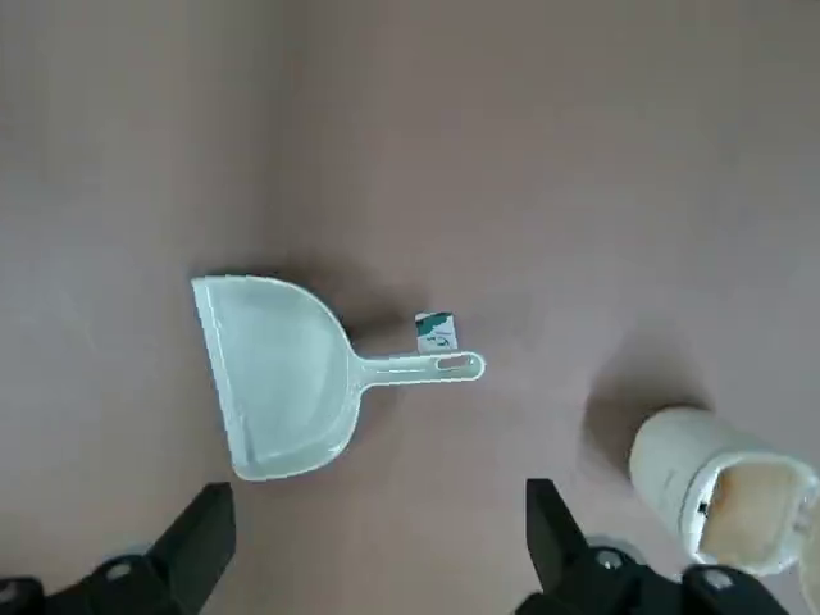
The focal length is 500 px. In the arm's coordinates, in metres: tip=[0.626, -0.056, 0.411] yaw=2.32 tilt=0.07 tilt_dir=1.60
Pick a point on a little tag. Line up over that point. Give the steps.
Little tag: pixel (433, 331)
Where the gripper would land: (385, 299)
Gap right in the image ~ 0.052 m
Gap up in the image ~ -0.032 m
Image right, in the arm's axes = (cos(yaw), sin(yaw)) = (cos(2.32), sin(2.32)) = (-0.681, 0.732)
Image up, in the arm's axes = (-sin(yaw), cos(yaw)) = (-0.732, -0.681)
Move = gap right * image right + gap up * image up = 0.052 * (-0.681, 0.732) + (-0.032) * (-0.732, -0.681) = (-0.012, 0.060) m
Target = tip + move = (0.626, -0.056) + (-0.012, 0.060) = (0.614, 0.004) m
Distance to move = sqrt((-0.012)**2 + 0.060**2) = 0.061 m
Already lined up (within 0.02 m)? 0.061 >= 0.02, so no
